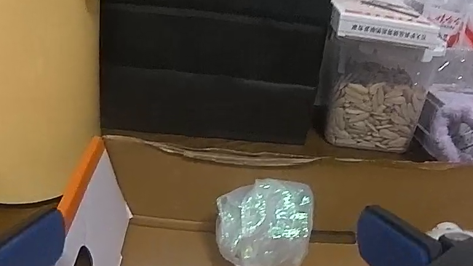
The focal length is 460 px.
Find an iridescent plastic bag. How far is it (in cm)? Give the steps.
Location: (264, 225)
Edge pixels: (215, 223), (312, 228)
Size in pixels = √((312 − 215)² + (228 − 223)²) = 97 px
True size ≈ 6.0 cm
Depth = focal length × true size / size in pixels = 460 × 6.0 / 97 = 28.5 cm
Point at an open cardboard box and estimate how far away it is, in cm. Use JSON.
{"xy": [277, 175], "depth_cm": 31.3}
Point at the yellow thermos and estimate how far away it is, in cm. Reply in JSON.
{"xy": [18, 31], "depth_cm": 29.1}
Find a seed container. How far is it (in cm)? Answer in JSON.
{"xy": [378, 98], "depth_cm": 45.3}
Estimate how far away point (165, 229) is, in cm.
32.7
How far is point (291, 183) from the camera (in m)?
0.29
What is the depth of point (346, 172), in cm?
31.3
